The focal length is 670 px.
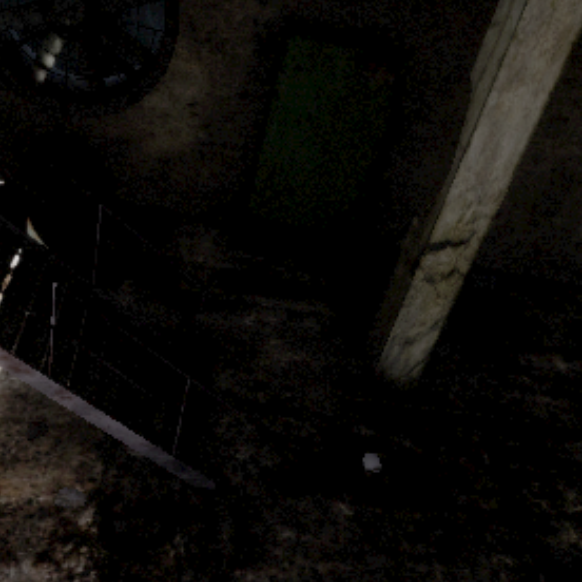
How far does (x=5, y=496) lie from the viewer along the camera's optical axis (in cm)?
440

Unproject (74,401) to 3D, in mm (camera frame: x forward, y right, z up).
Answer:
(4330, -1410, -740)

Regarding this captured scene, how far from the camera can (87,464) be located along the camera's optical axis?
481cm

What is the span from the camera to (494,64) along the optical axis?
5.11 m

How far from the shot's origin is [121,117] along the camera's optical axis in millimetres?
7913

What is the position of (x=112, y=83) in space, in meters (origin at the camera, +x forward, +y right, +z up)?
(8.34, -2.14, 2.44)

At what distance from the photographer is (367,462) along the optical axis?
5518mm

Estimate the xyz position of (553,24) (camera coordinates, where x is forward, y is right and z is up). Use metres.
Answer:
(4.89, 1.82, 1.81)

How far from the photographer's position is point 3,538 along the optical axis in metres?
4.13

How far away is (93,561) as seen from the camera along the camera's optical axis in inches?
163

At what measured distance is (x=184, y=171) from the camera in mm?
8331

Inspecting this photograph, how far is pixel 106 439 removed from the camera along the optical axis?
199 inches

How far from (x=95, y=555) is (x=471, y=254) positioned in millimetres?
3801
